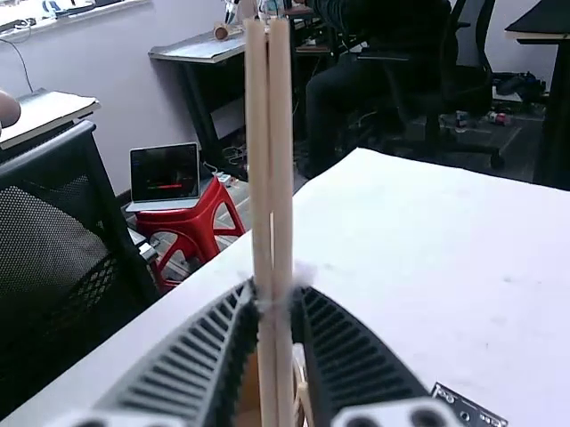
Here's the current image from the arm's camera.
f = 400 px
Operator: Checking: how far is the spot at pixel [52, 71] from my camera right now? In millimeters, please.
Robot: 1795 mm
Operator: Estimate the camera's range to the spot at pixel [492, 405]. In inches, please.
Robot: 13.9 in
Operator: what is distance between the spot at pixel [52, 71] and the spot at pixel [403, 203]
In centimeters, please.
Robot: 180.6 cm
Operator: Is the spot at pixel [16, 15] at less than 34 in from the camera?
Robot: no
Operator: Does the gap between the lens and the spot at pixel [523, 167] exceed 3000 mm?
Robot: no
